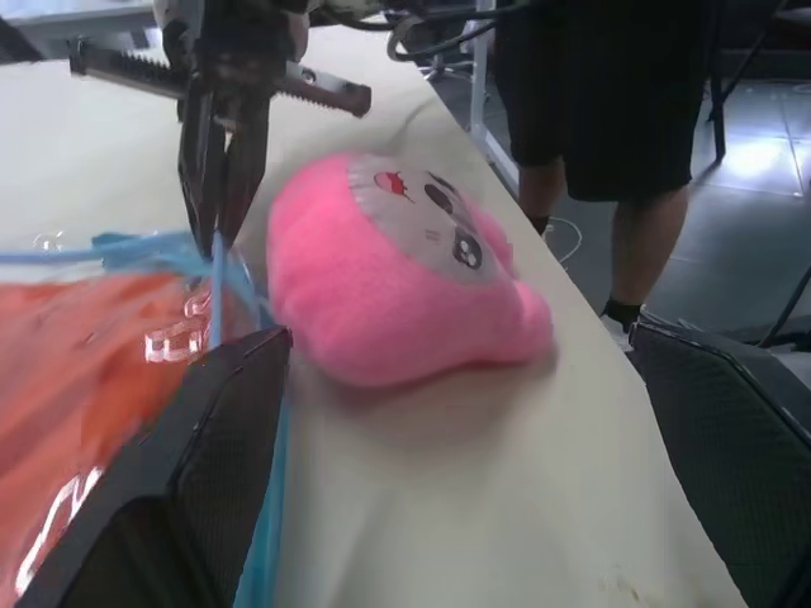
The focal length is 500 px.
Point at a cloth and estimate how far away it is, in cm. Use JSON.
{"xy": [395, 290], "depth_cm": 14.4}
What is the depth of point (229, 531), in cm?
6.8
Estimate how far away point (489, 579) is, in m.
0.127
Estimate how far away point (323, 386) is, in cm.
17.7
